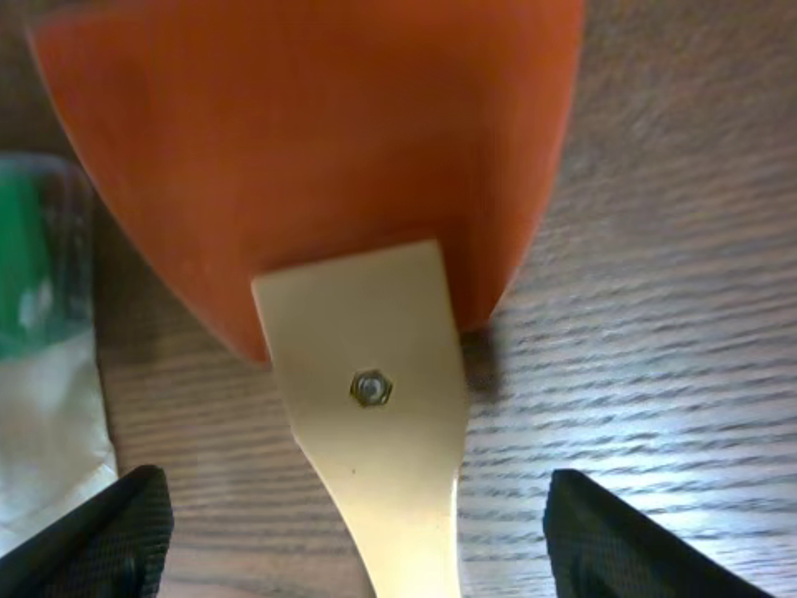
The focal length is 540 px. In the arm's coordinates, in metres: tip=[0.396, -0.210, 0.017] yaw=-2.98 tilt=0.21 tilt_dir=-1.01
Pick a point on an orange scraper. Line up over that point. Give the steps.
Orange scraper: pixel (317, 138)
Spot straight below the gripper: (355, 467)
Offset right in the image ≈ -0.009 m
Offset up in the image ≈ 0.061 m
Image right, in the arm's axes = (cos(yaw), sin(yaw)) = (cos(-2.98), sin(-2.98)) = (-0.987, -0.161)
Image up, in the arm's axes = (-sin(yaw), cos(yaw)) = (0.161, -0.987)
Move = offset right × image right + offset up × image up = -0.009 × (-0.987, -0.161) + 0.061 × (0.161, -0.987) = (0.019, -0.059) m
Target = tip + move = (0.396, -0.210) + (0.019, -0.059) = (0.415, -0.269) m
Distance to move = √(0.019² + (-0.059)²) = 0.062 m
Lined up before the move (within 0.02 m)? 0.062 ≥ 0.02, so no
